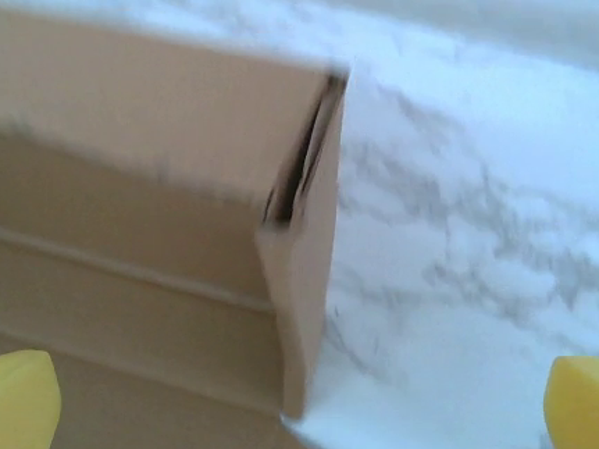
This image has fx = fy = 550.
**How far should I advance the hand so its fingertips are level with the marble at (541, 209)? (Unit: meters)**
0.202

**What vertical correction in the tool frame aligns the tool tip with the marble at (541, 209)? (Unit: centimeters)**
down by 7.6

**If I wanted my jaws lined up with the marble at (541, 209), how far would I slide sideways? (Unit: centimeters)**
right by 13.4

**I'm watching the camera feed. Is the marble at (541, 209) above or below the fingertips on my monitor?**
above

